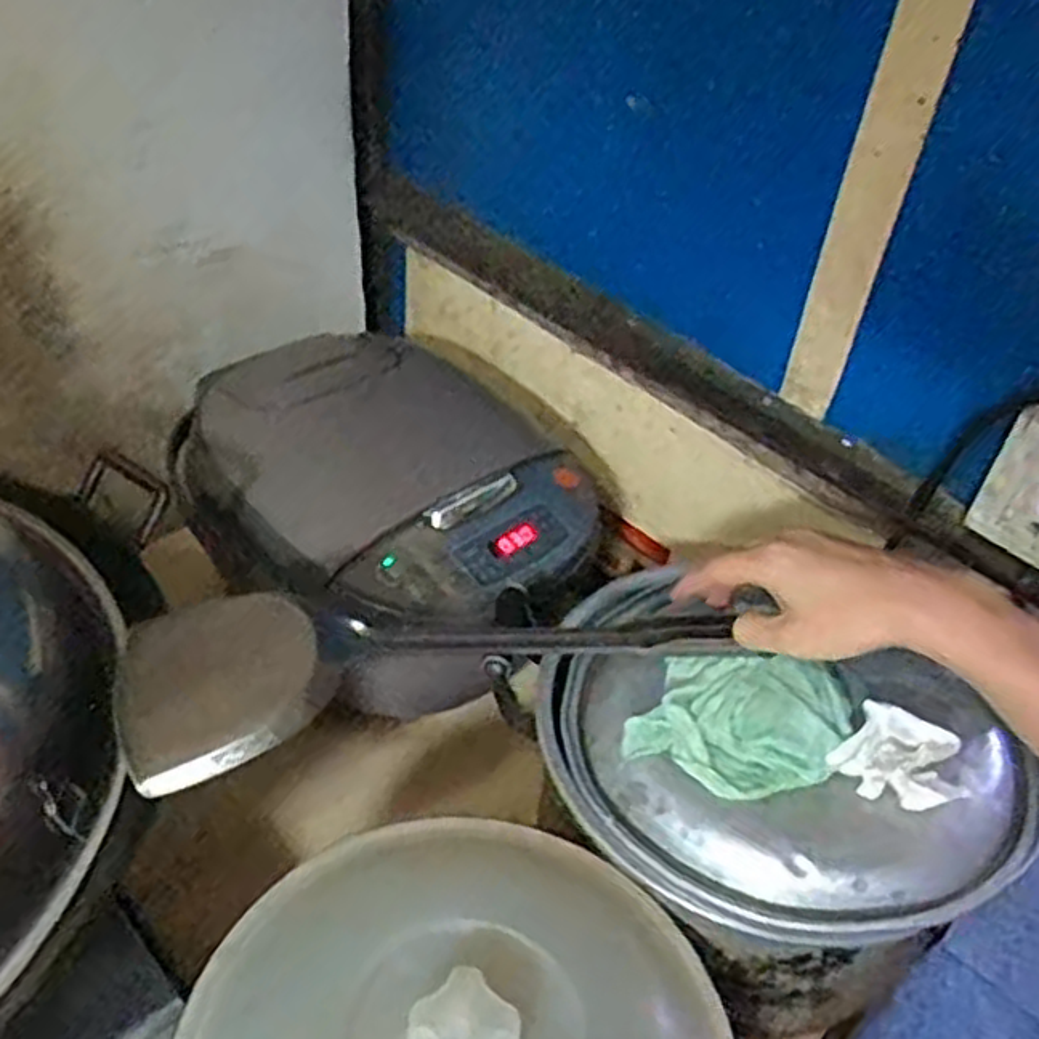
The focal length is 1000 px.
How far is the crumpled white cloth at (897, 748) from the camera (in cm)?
52.1
